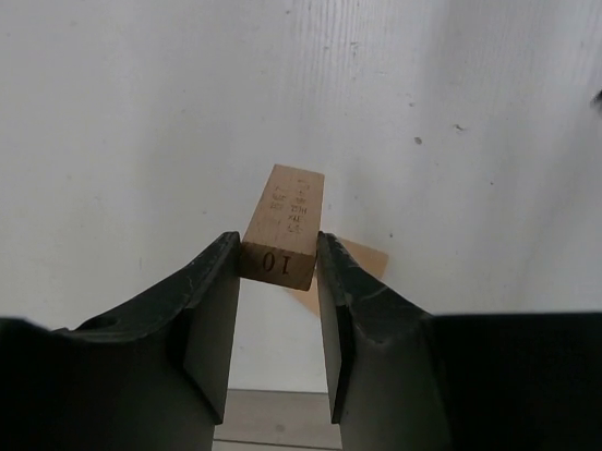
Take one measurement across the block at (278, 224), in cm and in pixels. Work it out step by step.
Real span ≈ 2.3 cm
Edges: (251, 219), (317, 232)
Apparent span = √((317 − 251)² + (232 − 219)²) = 67 px
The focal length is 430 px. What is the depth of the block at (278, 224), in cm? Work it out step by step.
Depth = focal length × real span ÷ apparent span = 430 × 2.3 ÷ 67 = 14.8 cm
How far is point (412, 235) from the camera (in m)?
0.304
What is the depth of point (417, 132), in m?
0.288
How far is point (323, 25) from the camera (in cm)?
28.8
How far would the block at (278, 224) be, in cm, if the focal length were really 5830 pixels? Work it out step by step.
Depth = focal length × real span ÷ apparent span = 5830 × 2.3 ÷ 67 = 200.1 cm
